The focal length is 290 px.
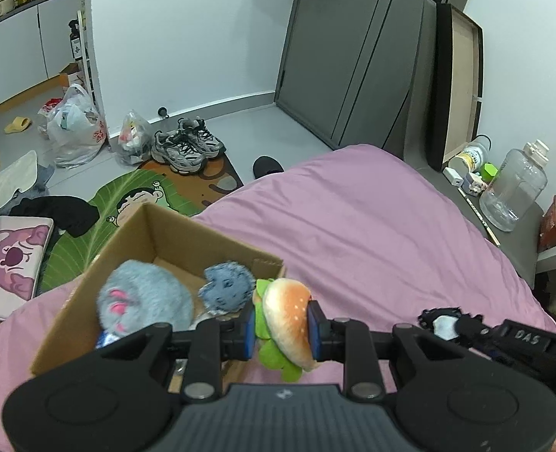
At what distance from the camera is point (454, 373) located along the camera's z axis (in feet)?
0.186

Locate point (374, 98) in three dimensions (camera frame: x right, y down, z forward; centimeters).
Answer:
(37.9, -51.3, 101.4)

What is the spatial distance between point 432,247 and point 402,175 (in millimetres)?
153

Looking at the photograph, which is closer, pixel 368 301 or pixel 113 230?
pixel 368 301

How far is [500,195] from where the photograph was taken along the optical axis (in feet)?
1.584

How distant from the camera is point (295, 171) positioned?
0.448 metres

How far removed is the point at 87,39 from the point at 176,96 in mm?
502

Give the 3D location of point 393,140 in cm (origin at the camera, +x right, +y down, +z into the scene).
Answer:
(45.5, -34.3, 103.2)

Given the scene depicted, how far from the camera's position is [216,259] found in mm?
271

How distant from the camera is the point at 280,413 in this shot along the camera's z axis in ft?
0.167

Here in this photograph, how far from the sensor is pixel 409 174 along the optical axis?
0.483 meters

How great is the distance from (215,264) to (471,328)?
0.811 ft

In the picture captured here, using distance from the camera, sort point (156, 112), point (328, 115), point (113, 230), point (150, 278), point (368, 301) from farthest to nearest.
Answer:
point (328, 115) → point (156, 112) → point (113, 230) → point (368, 301) → point (150, 278)

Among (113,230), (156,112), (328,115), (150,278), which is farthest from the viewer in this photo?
(328,115)

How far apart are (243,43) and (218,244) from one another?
120.2 cm

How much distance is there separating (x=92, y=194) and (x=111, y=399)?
1102 millimetres

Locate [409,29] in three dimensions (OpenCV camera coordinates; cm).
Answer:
(45.2, -69.4, 74.5)

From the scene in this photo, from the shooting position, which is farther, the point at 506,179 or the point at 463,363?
the point at 506,179

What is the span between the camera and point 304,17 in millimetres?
1070

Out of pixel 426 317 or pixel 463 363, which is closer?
pixel 463 363

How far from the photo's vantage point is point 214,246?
0.847ft

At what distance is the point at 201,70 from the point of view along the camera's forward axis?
3.574 feet

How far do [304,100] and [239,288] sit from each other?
4.181 feet
